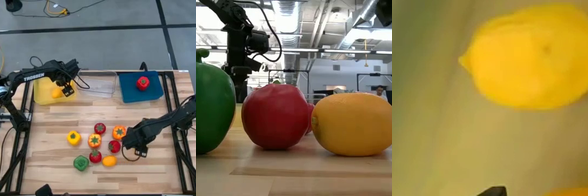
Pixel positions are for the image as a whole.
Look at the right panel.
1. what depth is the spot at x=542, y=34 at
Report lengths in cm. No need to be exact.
Roughly 16 centimetres.
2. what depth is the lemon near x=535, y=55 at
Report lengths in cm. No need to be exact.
Roughly 16 centimetres.
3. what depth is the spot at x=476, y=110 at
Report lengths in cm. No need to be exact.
Roughly 23 centimetres.
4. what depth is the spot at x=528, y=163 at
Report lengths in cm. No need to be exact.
Roughly 22 centimetres.
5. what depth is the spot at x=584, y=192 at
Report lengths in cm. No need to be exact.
Roughly 18 centimetres.
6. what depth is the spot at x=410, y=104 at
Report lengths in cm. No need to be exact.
Roughly 22 centimetres.
